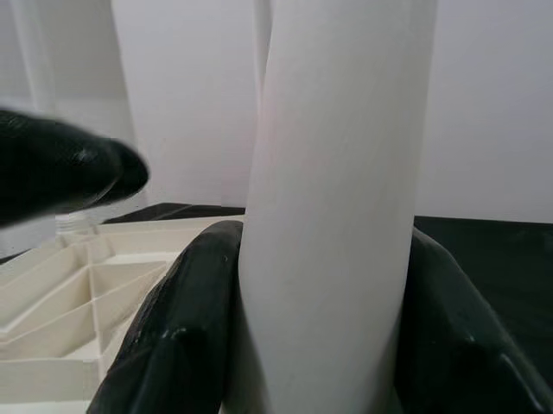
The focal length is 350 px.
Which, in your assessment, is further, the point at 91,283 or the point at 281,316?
the point at 91,283

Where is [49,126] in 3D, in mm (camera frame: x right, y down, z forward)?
(-65, -22, 101)

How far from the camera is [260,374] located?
0.205ft

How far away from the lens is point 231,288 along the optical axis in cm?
6.5

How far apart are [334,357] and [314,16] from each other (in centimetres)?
5.9

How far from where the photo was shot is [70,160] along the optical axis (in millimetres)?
100

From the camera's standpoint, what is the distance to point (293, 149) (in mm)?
61

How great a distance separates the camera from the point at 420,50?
0.062 metres

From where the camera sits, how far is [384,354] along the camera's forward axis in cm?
6.3

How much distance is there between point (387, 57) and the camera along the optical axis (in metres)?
0.059

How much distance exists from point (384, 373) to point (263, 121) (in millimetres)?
52

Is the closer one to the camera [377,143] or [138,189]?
[377,143]

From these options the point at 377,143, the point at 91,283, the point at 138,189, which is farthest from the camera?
the point at 91,283

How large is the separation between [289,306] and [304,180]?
0.072ft

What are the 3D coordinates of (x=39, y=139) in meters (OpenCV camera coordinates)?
(-0.065, -0.018, 0.095)

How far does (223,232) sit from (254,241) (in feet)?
0.039

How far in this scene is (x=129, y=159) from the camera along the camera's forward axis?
4.62 inches

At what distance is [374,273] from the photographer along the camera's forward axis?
2.39 inches

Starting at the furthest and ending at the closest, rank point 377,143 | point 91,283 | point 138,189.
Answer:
point 91,283 > point 138,189 > point 377,143

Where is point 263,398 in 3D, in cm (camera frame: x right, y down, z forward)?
(-0.2, 3.5, 6.2)

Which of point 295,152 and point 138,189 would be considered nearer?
point 295,152

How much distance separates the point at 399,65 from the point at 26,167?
96 millimetres
